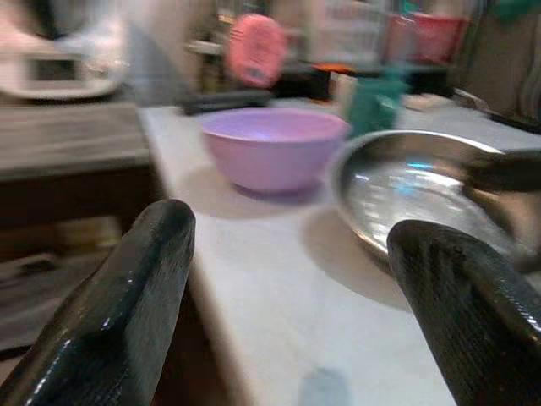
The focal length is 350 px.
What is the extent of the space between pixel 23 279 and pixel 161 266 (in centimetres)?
104.0

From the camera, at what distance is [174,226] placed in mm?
84

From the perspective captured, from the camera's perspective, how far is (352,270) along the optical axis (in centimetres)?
22.9

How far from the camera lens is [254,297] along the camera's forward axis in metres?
0.204

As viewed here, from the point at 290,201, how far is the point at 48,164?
0.984 ft

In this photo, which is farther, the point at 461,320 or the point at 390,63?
the point at 390,63

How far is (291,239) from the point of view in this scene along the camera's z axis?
0.262 m

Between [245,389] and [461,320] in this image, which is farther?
[245,389]

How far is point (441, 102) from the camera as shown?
0.798 m

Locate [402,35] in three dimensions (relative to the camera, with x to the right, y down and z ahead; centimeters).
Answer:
(32.6, -41.8, 86.8)

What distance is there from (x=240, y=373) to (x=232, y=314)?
35 millimetres

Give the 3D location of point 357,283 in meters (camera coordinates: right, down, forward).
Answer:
(0.053, 0.052, 0.217)

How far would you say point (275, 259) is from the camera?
240mm

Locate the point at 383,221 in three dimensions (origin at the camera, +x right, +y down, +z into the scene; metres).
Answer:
(0.081, 0.015, 0.254)

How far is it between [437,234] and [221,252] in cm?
18.3

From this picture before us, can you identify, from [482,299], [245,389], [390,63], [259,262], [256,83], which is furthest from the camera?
[390,63]

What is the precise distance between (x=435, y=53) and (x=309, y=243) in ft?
3.208

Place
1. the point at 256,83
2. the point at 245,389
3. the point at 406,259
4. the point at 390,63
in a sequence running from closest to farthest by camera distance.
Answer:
1. the point at 406,259
2. the point at 245,389
3. the point at 256,83
4. the point at 390,63

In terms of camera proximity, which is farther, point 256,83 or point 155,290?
point 256,83

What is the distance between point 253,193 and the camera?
336 mm

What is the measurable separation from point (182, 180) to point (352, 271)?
216 millimetres

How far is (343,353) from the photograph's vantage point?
0.168 m

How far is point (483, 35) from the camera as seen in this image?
943 mm
